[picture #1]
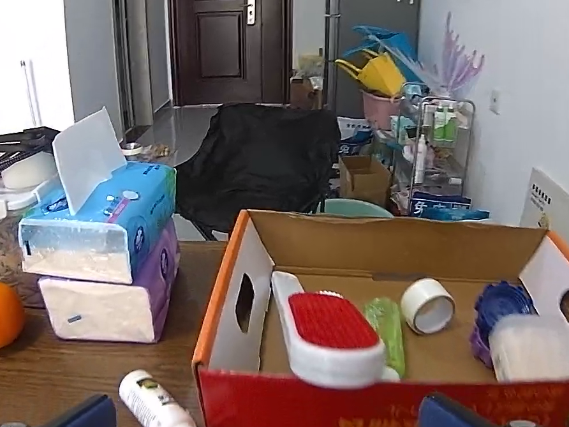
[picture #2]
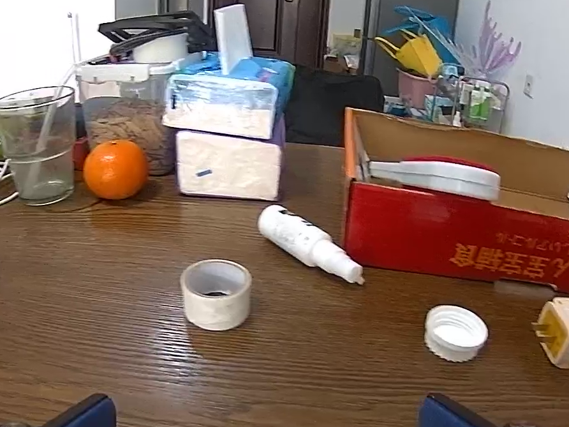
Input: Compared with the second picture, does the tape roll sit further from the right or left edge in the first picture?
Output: Left
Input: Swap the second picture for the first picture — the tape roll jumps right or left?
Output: Right
